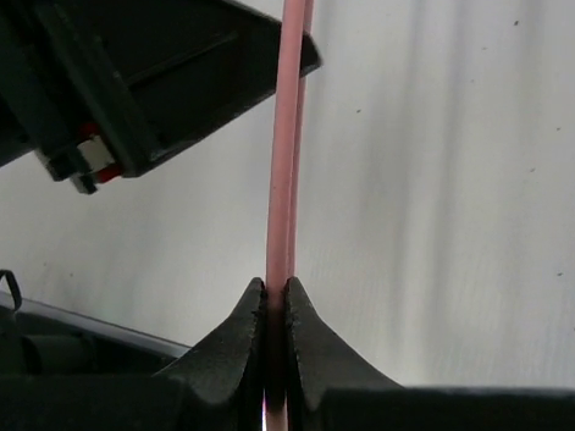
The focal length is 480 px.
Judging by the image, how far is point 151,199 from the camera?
43.0 centimetres

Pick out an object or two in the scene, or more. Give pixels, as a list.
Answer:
- thin pink bar [292,111]

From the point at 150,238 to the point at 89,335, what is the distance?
0.323 ft

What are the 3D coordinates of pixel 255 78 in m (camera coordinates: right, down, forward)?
(-0.011, -0.048, 0.168)

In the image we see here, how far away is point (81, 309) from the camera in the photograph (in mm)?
437

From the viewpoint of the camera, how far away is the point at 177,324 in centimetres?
38.8

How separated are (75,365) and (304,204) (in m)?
0.224

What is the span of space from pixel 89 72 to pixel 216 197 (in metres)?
0.270

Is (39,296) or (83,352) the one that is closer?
(83,352)

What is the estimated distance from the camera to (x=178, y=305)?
392mm

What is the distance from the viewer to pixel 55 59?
13.8 centimetres

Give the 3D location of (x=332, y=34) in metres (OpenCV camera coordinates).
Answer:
(0.036, -0.146, 0.389)

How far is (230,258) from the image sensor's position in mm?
381

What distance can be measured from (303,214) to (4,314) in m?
0.223

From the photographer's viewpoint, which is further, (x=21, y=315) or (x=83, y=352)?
(x=21, y=315)

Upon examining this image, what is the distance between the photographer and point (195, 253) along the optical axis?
397mm

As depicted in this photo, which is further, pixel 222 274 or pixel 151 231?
pixel 151 231

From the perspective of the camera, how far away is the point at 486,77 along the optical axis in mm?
327
